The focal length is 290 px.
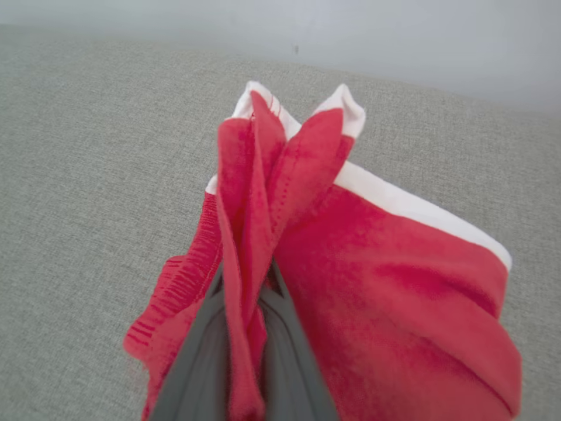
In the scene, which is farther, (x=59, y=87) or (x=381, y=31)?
(x=381, y=31)

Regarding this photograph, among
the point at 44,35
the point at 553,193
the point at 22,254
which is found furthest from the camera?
the point at 44,35

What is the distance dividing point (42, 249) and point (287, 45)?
0.365 m

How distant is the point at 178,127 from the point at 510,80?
1.237ft

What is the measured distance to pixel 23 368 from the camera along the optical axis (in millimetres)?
129

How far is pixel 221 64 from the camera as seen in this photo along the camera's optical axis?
23.4 centimetres

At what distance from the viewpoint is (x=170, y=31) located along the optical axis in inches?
16.02

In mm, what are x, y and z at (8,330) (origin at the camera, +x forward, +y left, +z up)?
(134, 144, -64)

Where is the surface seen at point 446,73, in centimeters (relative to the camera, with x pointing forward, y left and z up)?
(36.0, -19.9, 16.5)

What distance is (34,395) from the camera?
12.5cm

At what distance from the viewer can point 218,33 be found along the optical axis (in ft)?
1.280

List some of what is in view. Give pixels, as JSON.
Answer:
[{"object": "pinched red cloth", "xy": [287, 175]}]

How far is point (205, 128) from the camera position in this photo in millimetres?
197

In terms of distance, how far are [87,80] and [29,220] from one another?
0.126 m

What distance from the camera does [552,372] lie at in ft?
0.489

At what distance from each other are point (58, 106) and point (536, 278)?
33.4 cm

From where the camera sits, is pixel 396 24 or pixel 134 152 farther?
pixel 396 24

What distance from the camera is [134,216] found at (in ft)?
0.533
